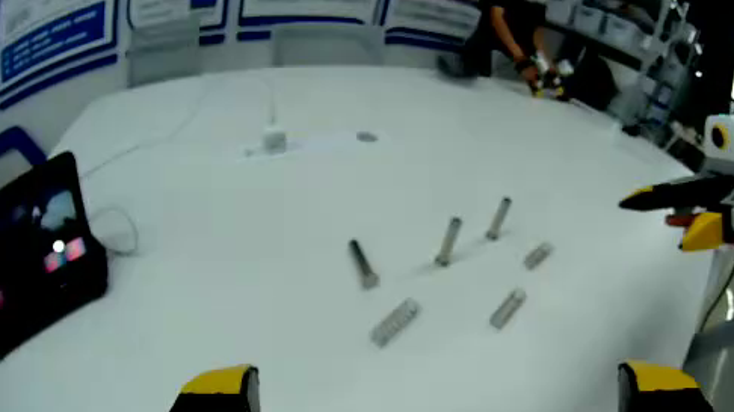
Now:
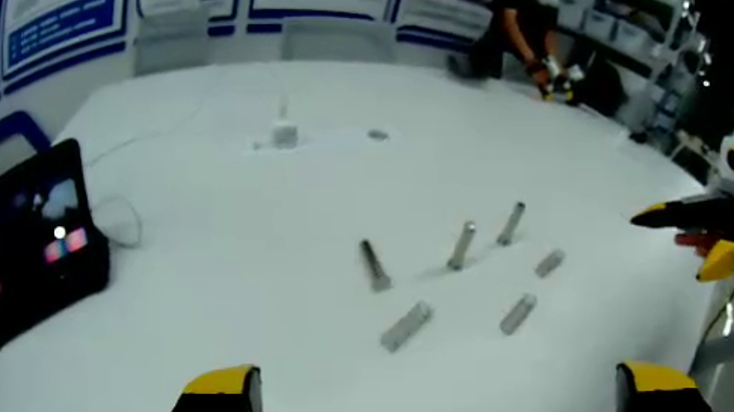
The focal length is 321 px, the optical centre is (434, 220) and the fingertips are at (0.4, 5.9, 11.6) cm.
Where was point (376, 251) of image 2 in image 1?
[365, 250]
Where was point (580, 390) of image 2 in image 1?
[576, 385]
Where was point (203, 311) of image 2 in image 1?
[199, 314]
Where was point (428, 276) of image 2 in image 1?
[415, 273]
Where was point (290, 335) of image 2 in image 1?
[283, 335]
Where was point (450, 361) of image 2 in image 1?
[440, 356]
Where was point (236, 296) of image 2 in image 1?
[230, 299]
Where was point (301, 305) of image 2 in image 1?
[292, 305]
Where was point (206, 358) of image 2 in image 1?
[203, 360]
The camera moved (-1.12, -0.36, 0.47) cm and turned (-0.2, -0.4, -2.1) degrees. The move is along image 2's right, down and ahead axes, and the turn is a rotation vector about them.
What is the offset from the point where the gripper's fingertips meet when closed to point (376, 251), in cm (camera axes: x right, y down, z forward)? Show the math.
Same point in image 1: (365, 250)
Lens distortion: small
Without the rotation = (365, 250) rotated by (0.2, 0.4, 2.1) degrees = (366, 246)
Parallax in x = 366 - 376 = -10 px
Pixels from centre = 366 - 434 = -68 px
Depth = (focal length * move right - pixels from centre * move ahead) / parallax = (321 * (-1.12) - (-68) * 0.47) / (-10) = (-359.52 - (-31.96)) / (-10) = -327.56 / (-10) = 32.8 cm
Right of the camera = (x - centre x) * depth / focal length = (376 - 434) * 32.8 / 321 = -5.9 cm
Down from the camera = (y - centre y) * depth / focal length = (251 - 220) * 32.8 / 321 = 3.2 cm
From the fingertips = (right, down, depth) - fingertips = (-5.9, 3.2, 32.8) - (0.4, 5.9, 11.6) = (-6.3, -2.7, 21.2) cm
Between the fingers? no
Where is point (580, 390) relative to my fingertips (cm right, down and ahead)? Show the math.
Same point in image 1: (576, 385)
Lens distortion: too large to triangulate
Depth: about 24.9 cm
Right of the camera: about 13.8 cm
Down from the camera: about 16.0 cm
From the fingertips = (right, down, depth) - fingertips = (13.8, 16.0, 24.9) - (0.4, 5.9, 11.6) = (13.4, 10.1, 13.3) cm
Between the fingers? no
